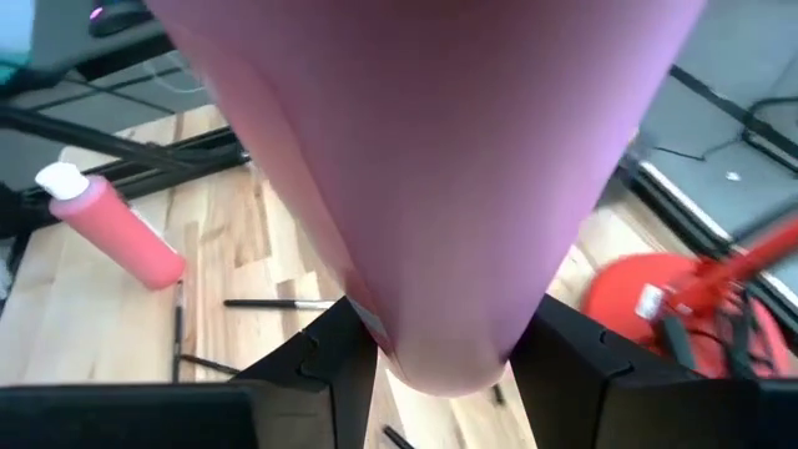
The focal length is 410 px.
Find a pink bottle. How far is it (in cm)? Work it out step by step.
Position in the image: (87, 205)
Edges: (43, 168), (181, 275)
Span in pixels = sqrt((181 - 43)^2 + (275 - 168)^2) = 175 px
Actual span: about 16.6 cm
Distance = focal length * actual span / span in pixels = 410 * 16.6 / 175 = 38.9 cm
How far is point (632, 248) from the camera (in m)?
0.41
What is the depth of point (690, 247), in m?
0.39
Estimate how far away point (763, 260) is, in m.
0.26
